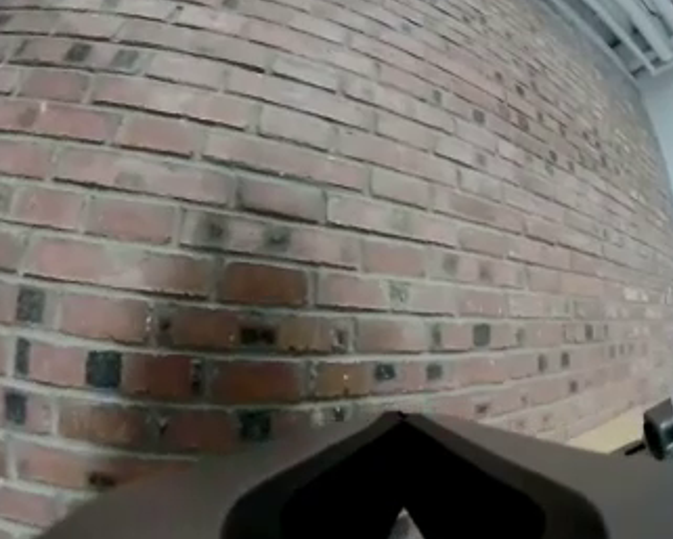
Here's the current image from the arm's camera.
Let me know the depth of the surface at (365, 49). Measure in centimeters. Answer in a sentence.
The surface at (365, 49) is at a depth of 53.2 cm.
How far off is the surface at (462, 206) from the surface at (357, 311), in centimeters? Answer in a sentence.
Measured in 3D, the distance from the surface at (357, 311) to the surface at (462, 206) is 28.0 cm.
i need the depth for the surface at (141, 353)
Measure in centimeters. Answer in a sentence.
Measured from the camera, the surface at (141, 353) is 34.2 cm away.
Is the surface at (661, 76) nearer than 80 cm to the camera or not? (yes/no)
no
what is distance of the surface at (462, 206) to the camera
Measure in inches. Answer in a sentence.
The estimated depth of the surface at (462, 206) from the camera is 21.0 in.
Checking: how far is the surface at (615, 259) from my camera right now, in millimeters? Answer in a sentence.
Measured from the camera, the surface at (615, 259) is 719 mm away.
